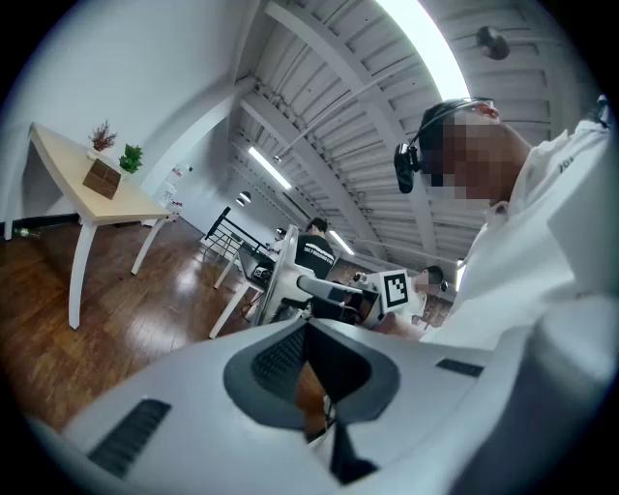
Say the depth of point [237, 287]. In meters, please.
2.589 m.
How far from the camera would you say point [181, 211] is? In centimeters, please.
317.1 cm.
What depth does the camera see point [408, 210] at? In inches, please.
88.9 in.
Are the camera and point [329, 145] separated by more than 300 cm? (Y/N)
N.
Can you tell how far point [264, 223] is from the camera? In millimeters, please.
4741 mm.
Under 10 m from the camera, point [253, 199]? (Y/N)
Y.
